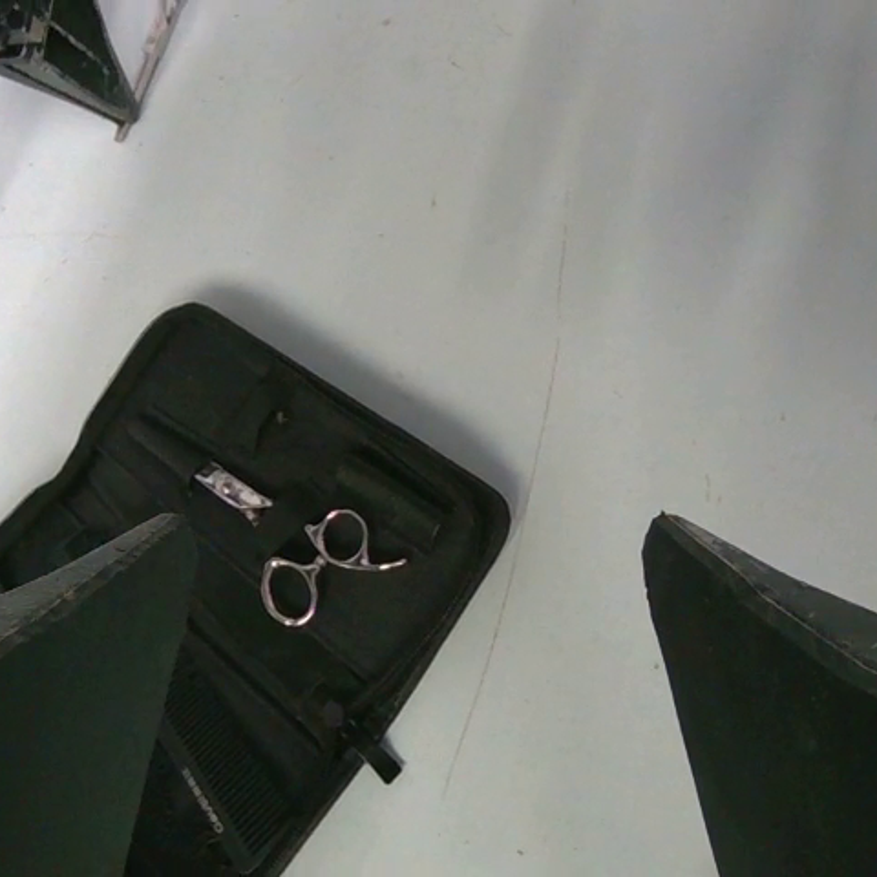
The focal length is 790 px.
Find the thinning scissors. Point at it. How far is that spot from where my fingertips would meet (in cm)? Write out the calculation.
Where the fingertips would meet: pixel (418, 532), depth ~ 14.9 cm
Thinning scissors: pixel (218, 479), depth ~ 36.2 cm
Ahead = object depth - fingertip depth = 36.2 - 14.9 = 21.3 cm
Right of the fingertips ~ -9.3 cm
Down from the fingertips ~ 0.0 cm
Total distance = sqrt(ahead**2 + right**2 + down**2) = sqrt(21.3**2 + (-9.3)**2 + 0.0**2) = 23.2 cm
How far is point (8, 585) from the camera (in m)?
0.382
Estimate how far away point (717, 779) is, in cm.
11.4
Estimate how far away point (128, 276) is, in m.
0.445
